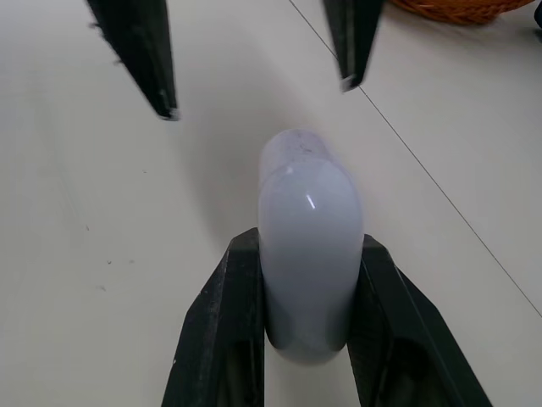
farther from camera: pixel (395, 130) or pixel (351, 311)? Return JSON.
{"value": "pixel (395, 130)"}
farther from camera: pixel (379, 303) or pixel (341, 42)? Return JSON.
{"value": "pixel (341, 42)"}
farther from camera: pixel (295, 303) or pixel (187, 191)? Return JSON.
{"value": "pixel (187, 191)"}
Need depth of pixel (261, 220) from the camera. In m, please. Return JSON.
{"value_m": 0.067}
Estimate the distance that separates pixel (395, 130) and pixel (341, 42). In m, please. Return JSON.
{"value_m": 0.202}
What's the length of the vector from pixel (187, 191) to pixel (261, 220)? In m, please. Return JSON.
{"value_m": 0.136}
